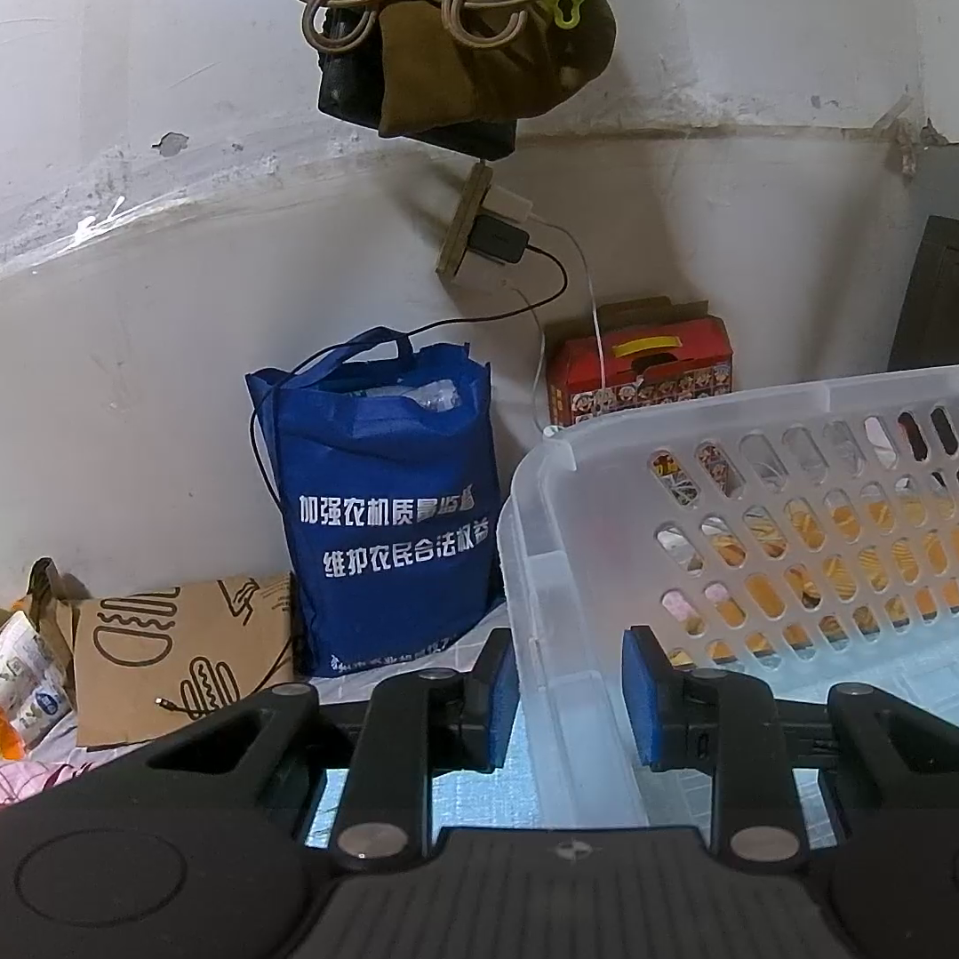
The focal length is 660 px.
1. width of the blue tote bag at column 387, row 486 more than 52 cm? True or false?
false
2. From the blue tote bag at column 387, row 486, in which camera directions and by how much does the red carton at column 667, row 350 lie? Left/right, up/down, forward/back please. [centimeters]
32.2 right / 18.6 up / 21.5 forward
